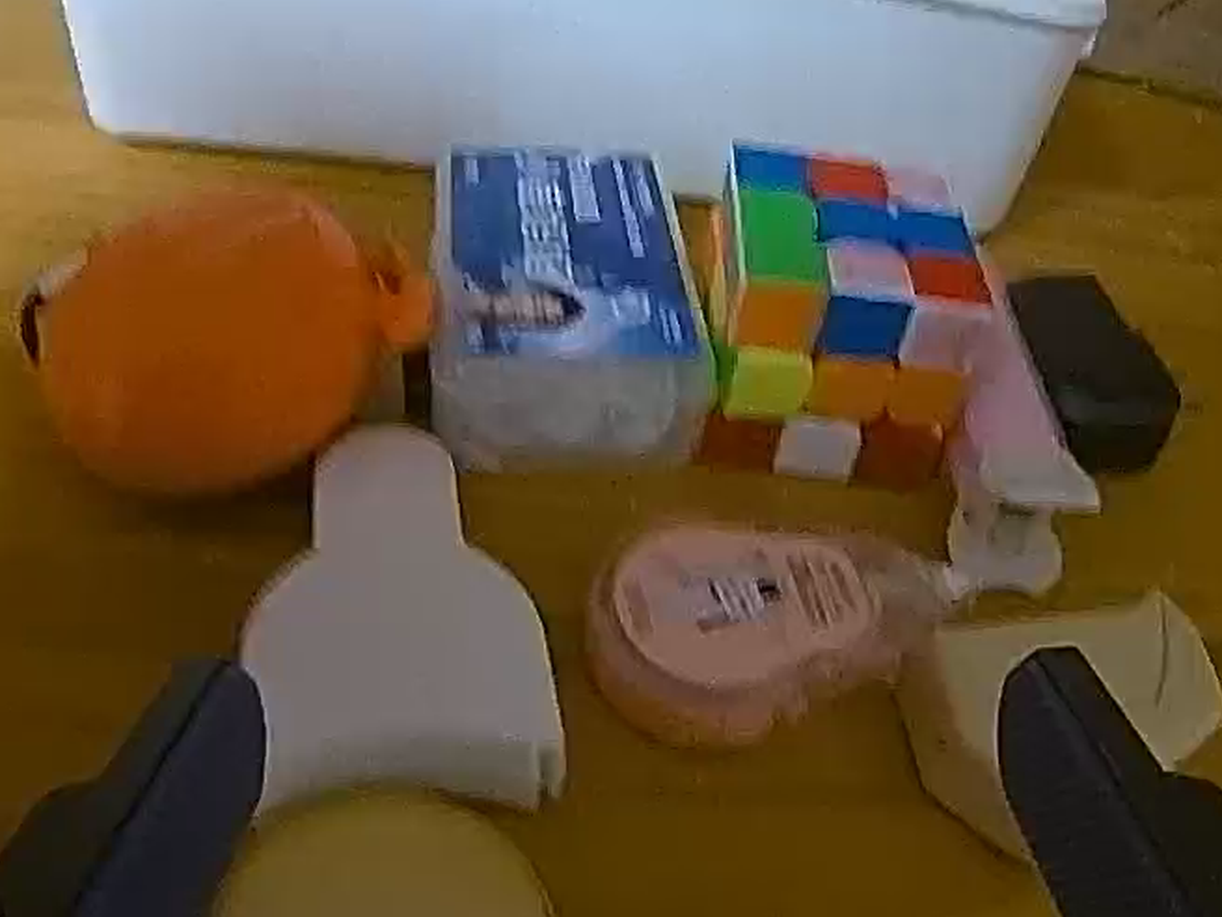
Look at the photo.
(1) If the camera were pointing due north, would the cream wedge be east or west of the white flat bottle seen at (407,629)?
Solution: East
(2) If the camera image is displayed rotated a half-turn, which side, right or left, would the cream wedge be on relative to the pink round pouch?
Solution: Left
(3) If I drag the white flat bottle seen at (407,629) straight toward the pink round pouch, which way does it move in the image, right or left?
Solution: Right
